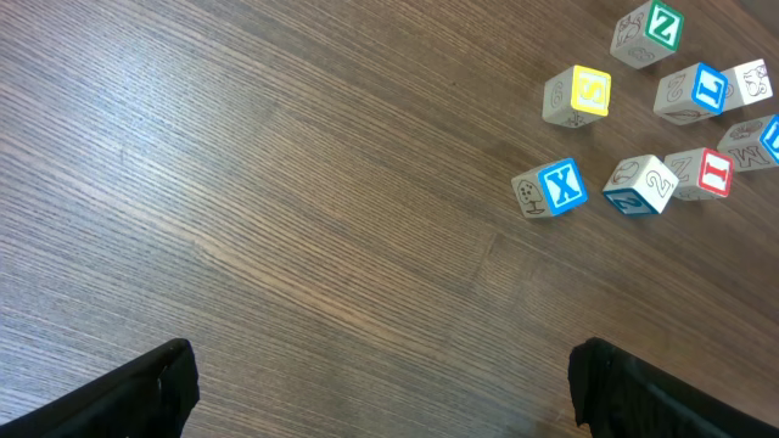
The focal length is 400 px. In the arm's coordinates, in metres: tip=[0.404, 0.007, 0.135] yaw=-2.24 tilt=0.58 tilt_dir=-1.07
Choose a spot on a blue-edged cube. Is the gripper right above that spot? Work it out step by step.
Blue-edged cube: pixel (550, 189)
Spot straight below the gripper: (326, 292)
Gap right in the picture ≈ 0.135 m
Gap up in the picture ≈ 0.065 m
Picture right, in the arm's axes = (cos(yaw), sin(yaw)) = (cos(-2.24), sin(-2.24)) = (-0.620, -0.784)
Picture up, in the arm's axes = (-sin(yaw), cos(yaw)) = (0.784, -0.620)
Move = gap right × picture right + gap up × picture up = 0.135 × (-0.620, -0.784) + 0.065 × (0.784, -0.620) = (-0.033, -0.146) m
New position = tip + move = (0.404, 0.007) + (-0.033, -0.146) = (0.371, -0.139) m
Length of the move = √((-0.033)² + (-0.146)²) = 0.150 m
Lined up (within 0.02 m)? 0.150 ≥ 0.02, so no
